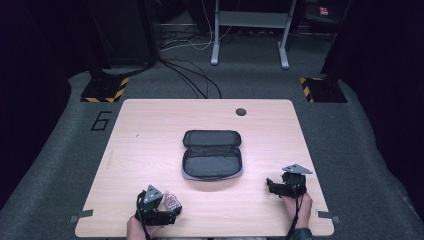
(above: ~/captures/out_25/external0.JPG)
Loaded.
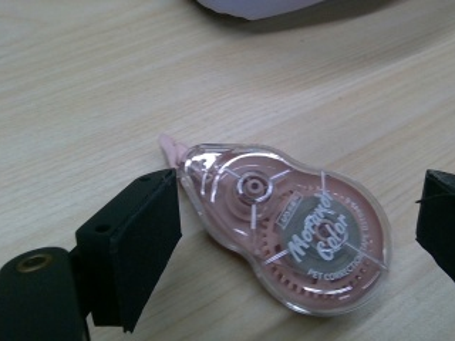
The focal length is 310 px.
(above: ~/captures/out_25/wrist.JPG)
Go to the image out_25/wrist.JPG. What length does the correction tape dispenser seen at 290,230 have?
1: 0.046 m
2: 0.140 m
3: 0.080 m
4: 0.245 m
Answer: 3
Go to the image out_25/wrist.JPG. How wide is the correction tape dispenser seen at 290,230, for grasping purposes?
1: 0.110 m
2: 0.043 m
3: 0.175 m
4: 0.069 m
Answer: 2
